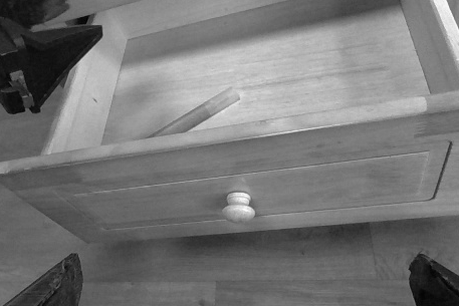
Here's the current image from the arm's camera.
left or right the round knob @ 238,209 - Right.
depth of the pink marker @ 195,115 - 0.414 m.
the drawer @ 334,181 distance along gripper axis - 0.171 m.
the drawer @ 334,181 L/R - Right.
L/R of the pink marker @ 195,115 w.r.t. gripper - Left.
